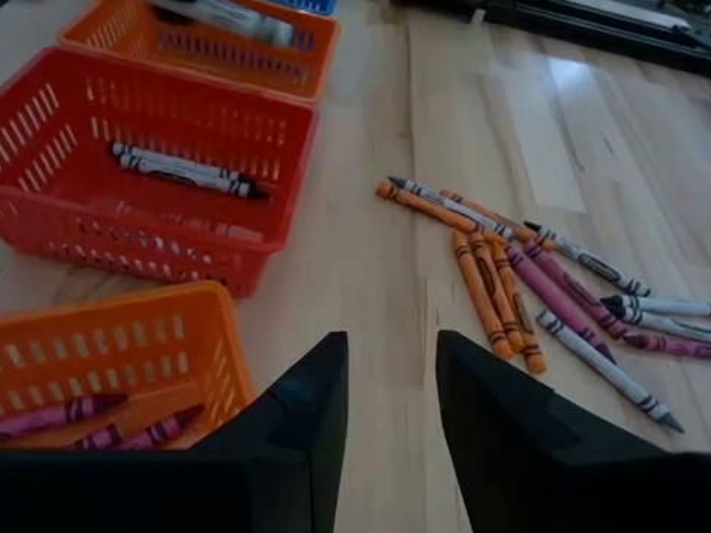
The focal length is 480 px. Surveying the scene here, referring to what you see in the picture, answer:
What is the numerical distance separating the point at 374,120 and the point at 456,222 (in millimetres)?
118

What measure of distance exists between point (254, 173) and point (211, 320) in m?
0.140

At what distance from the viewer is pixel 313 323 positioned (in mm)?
250

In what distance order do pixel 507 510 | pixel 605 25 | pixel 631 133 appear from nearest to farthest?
pixel 507 510
pixel 631 133
pixel 605 25

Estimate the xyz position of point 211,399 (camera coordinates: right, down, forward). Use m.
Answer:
(-0.061, 0.056, 0.201)

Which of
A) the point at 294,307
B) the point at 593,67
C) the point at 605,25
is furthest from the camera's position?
the point at 605,25

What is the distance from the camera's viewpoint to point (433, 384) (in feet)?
0.797

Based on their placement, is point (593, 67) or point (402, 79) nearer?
point (402, 79)

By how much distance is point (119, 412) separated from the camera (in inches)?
7.78

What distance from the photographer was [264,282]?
25.9cm

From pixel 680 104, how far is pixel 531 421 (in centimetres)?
59.8

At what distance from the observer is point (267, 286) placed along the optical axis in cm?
25.8

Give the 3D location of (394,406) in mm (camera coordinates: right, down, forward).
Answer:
(19, 67, 230)

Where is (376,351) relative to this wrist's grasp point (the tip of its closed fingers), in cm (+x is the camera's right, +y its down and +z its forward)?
(0.3, 2.4, 13.8)

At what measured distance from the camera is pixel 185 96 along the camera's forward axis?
0.272 meters

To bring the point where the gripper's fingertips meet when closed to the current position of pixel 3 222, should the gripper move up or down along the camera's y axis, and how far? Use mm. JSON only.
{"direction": "up", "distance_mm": 39}

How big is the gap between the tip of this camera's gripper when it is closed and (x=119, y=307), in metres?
0.112

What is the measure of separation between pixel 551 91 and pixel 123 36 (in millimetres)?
385

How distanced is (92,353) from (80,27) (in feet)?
0.677

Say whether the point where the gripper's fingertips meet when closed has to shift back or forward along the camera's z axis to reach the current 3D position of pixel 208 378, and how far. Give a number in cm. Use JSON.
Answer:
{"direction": "forward", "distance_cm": 9.3}

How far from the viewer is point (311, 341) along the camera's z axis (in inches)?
9.56

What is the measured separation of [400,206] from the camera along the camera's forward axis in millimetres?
323

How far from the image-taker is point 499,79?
470 millimetres

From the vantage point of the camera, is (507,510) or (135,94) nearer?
(507,510)

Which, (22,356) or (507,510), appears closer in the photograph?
(507,510)

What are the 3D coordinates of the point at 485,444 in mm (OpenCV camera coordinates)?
(21, 28, 77)

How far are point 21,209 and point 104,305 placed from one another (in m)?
0.075
